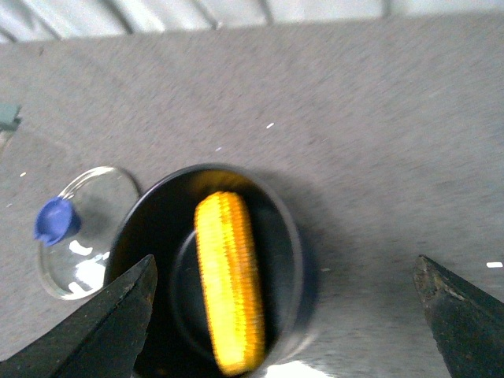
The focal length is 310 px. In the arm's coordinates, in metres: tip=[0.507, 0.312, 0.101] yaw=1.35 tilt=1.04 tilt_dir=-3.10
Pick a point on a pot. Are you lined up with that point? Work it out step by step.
Pot: pixel (298, 261)
Spot straight below the gripper: (354, 315)
Offset right in the image ≈ -0.020 m
Offset up in the image ≈ 0.027 m
Image right, in the arm's axes = (cos(yaw), sin(yaw)) = (cos(1.35), sin(1.35)) = (0.219, 0.976)
Image up, in the arm's axes = (-sin(yaw), cos(yaw)) = (-0.976, 0.219)
Move = offset right × image right + offset up × image up = -0.020 × (0.219, 0.976) + 0.027 × (-0.976, 0.219) = (-0.031, -0.014) m
Goal = tip + move = (0.507, 0.312) + (-0.031, -0.014) = (0.476, 0.298) m
Distance to move = √((-0.031)² + (-0.014)²) = 0.034 m
Lined up (within 0.02 m)? 0.034 ≥ 0.02, so no
